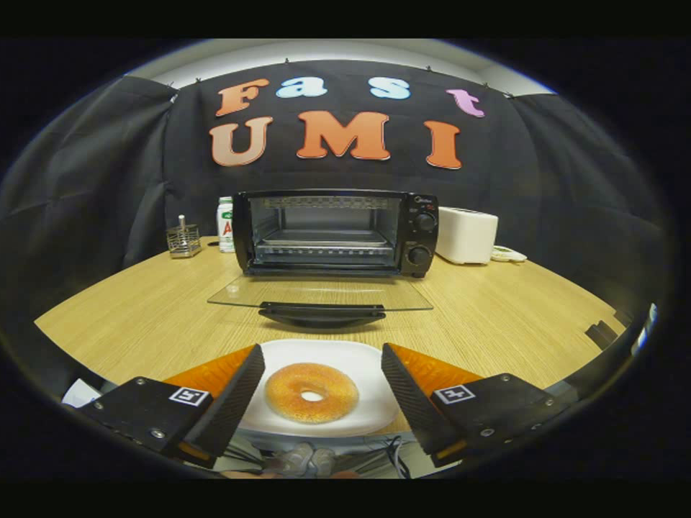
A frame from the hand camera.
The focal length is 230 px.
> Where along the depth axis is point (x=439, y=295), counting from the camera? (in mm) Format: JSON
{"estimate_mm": 365}
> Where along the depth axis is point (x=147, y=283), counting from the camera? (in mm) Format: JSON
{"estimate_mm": 357}
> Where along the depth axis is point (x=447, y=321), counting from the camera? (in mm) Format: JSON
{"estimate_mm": 284}
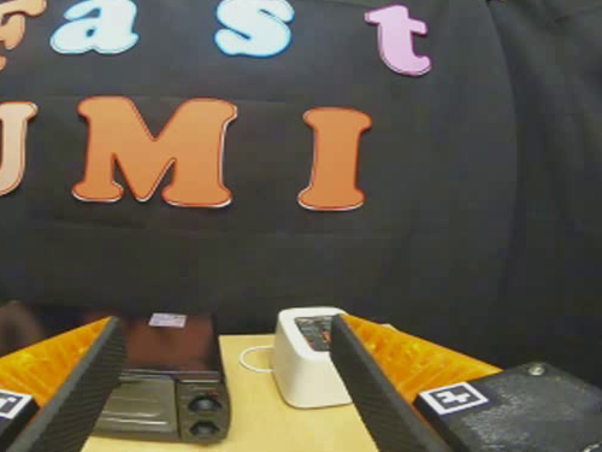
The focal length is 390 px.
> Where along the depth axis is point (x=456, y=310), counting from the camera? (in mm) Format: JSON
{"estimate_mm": 1120}
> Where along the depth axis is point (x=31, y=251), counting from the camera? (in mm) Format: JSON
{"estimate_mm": 822}
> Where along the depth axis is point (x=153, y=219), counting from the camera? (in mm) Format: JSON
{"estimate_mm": 893}
